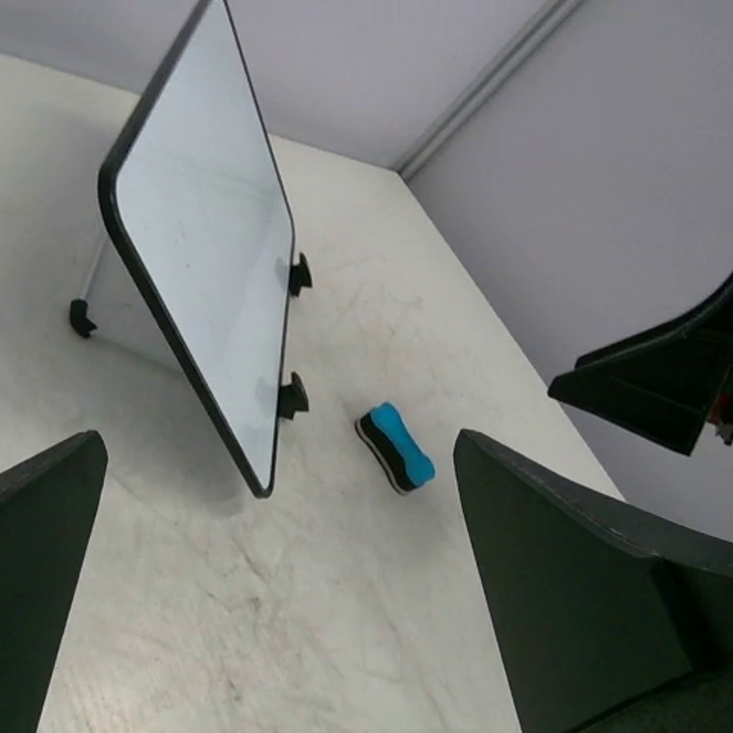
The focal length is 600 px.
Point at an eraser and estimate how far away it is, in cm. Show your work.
Location: (381, 428)
Edge pixels: (370, 410), (420, 485)
Size in pixels = √((420 − 370)² + (485 − 410)²) = 90 px
True size ≈ 7.0 cm
Depth = focal length × true size ÷ size in pixels = 600 × 7.0 ÷ 90 = 46.7 cm
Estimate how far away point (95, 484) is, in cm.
14.3
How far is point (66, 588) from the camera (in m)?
0.124
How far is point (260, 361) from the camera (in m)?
0.382
